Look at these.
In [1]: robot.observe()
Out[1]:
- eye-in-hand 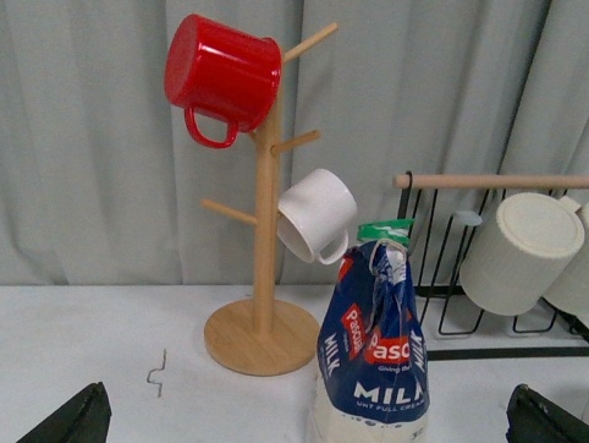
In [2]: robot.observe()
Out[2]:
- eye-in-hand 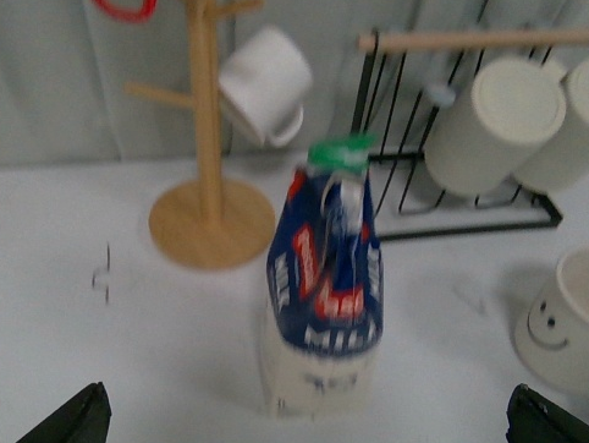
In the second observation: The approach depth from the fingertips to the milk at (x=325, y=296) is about 12.5 centimeters.
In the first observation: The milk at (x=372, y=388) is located 18.6 centimeters from the end effector's fingertips.
